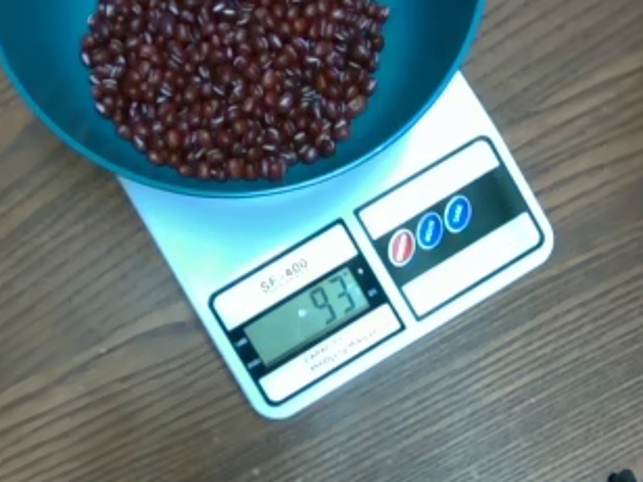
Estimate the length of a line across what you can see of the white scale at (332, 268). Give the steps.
Real size ~ 15.1 cm
Edges: (194, 305), (496, 131)
Apparent size = sqrt((496 - 194)**2 + (305 - 131)**2) = 349 px
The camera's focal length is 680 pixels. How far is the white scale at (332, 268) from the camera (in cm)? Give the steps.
Distance from the camera = focal length * real size / apparent size = 680 * 15.1 / 349 = 29.4 cm
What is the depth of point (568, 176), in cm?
31.5
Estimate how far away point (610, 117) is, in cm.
31.8
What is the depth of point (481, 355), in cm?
30.8
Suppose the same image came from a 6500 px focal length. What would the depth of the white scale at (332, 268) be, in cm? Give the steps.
Distance from the camera = focal length * real size / apparent size = 6500 * 15.1 / 349 = 281.2 cm
